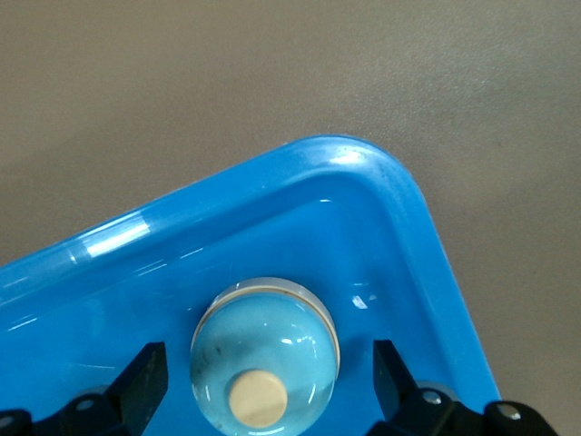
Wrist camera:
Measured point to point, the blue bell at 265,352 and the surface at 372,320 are 0.057 m apart.
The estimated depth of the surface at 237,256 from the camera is 0.159 m.
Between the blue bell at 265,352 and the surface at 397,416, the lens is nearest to the surface at 397,416.
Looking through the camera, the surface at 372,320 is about 0.160 m away.
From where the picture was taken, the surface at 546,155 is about 0.156 m away.
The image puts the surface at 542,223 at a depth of 0.159 m.
